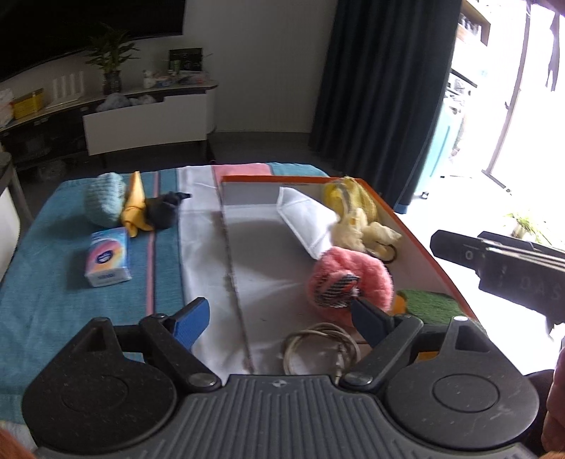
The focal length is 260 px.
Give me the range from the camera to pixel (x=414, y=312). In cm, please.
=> It's roughly 21.2 centimeters from the lens.
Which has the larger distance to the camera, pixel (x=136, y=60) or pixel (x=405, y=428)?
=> Pixel (x=136, y=60) is the farther one.
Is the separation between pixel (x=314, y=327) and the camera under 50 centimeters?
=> Yes.
